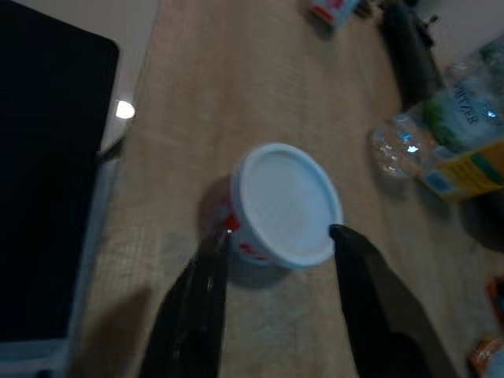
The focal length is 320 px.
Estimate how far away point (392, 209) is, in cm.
30.1
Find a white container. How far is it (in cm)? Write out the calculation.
Location: (284, 205)
Endpoints: (277, 264), (293, 146)
Apparent size = sqrt((293 - 277)**2 + (264 - 146)**2) = 119 px
True size ~ 6.5 cm
Distance = focal length * true size / apparent size = 320 * 6.5 / 119 = 17.5 cm
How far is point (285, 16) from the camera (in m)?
0.328
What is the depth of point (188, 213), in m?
0.182
